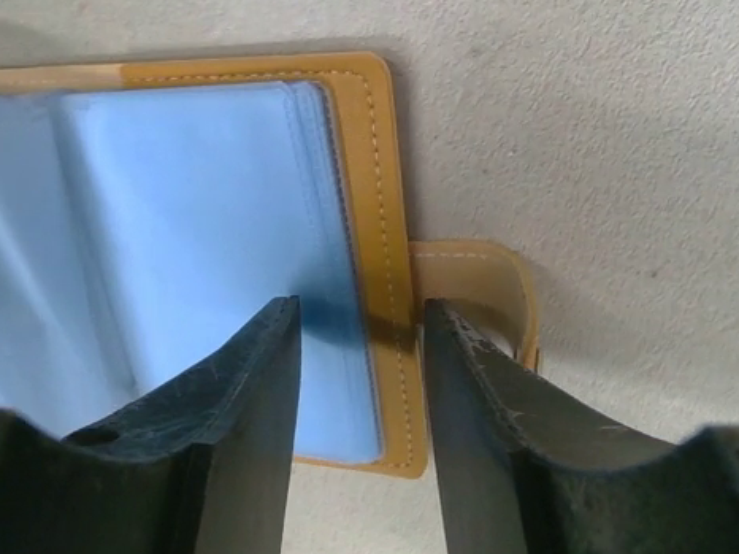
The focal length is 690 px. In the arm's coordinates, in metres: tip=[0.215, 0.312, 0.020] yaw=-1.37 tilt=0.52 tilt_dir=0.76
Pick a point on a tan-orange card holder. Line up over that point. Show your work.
Tan-orange card holder: pixel (468, 270)
Going straight down, the gripper lands at: (370, 309)
Gap right in the image ≈ 0.021 m
Gap up in the image ≈ 0.012 m
Image right, in the arm's axes = (cos(yaw), sin(yaw)) = (cos(-1.37), sin(-1.37)) = (0.199, -0.980)
Image up, in the arm's axes = (-sin(yaw), cos(yaw)) = (0.980, 0.199)
Move = gap right · image right + gap up · image up = 0.021 · (0.199, -0.980) + 0.012 · (0.980, 0.199) = (0.016, -0.018) m
Goal = tip + move = (0.215, 0.312) + (0.016, -0.018) = (0.231, 0.294) m
Length of the move = √(0.016² + (-0.018)²) = 0.024 m
Lined up already (within 0.02 m)? 0.024 ≥ 0.02, so no
